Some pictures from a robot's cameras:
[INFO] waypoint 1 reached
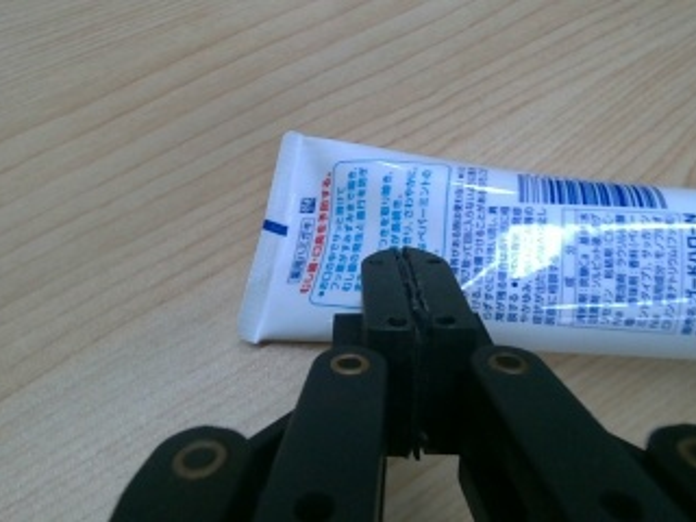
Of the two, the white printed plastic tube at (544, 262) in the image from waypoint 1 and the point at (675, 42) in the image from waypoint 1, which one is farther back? the point at (675, 42) in the image from waypoint 1
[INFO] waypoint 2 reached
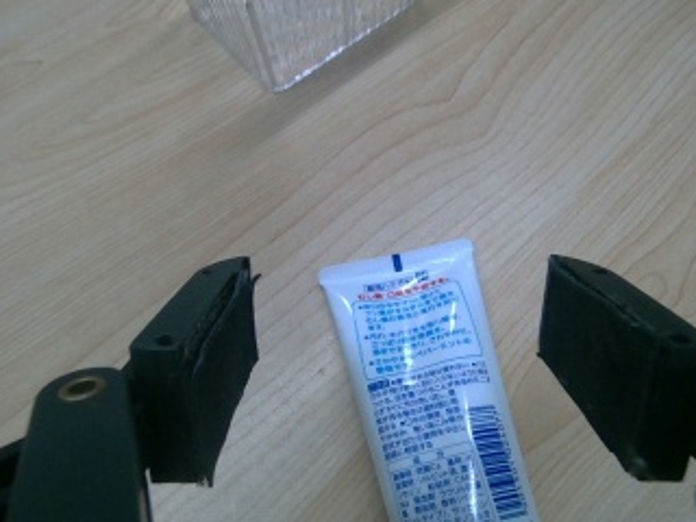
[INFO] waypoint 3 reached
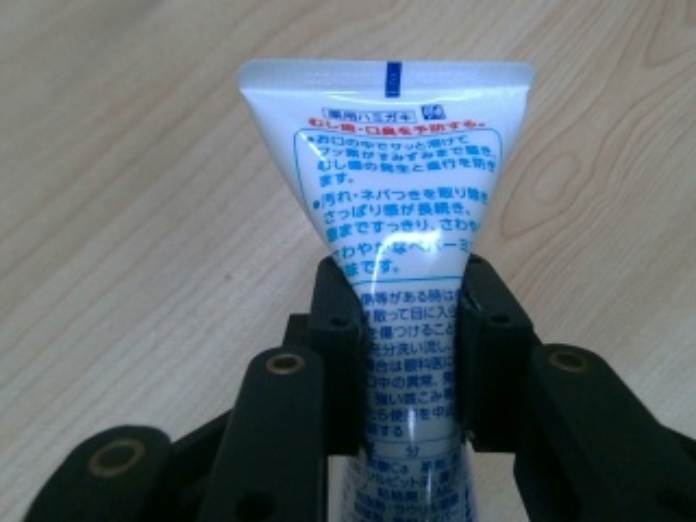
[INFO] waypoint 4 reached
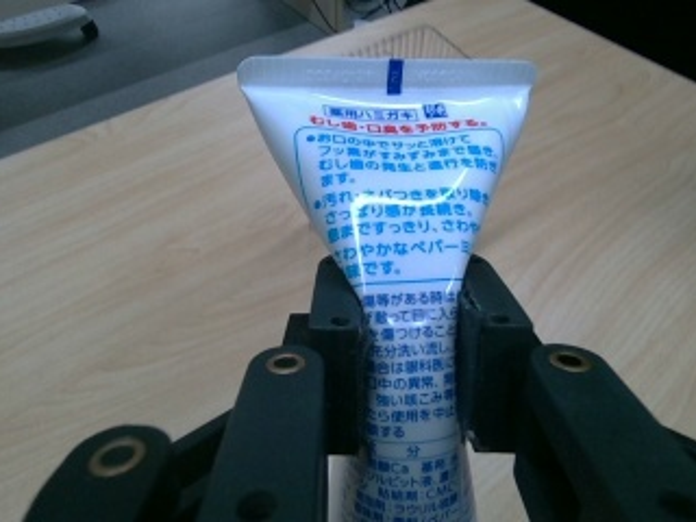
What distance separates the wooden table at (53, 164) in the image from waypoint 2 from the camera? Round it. about 22 cm
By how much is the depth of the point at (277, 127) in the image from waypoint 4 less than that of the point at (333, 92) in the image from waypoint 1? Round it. 6 cm
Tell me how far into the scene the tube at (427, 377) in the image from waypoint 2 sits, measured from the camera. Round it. about 16 cm
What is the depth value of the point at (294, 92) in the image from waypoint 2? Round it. about 23 cm
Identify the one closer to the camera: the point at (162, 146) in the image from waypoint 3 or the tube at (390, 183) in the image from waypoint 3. the tube at (390, 183) in the image from waypoint 3
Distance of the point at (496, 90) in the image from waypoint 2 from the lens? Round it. about 22 cm
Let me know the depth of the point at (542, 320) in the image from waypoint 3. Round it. about 17 cm
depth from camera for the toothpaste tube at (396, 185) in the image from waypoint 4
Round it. about 9 cm
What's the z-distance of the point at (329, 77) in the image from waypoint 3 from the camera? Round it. about 10 cm
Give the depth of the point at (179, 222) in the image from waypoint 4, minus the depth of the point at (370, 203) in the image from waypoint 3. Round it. 26 cm
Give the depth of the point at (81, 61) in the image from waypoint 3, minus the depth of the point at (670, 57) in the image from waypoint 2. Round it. -5 cm
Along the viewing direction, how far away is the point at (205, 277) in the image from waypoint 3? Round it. about 17 cm
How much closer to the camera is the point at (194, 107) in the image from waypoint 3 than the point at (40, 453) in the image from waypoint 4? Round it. 7 cm
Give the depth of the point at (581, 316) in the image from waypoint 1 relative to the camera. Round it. about 11 cm
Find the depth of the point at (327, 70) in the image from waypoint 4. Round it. about 10 cm
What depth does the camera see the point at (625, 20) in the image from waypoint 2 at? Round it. about 23 cm
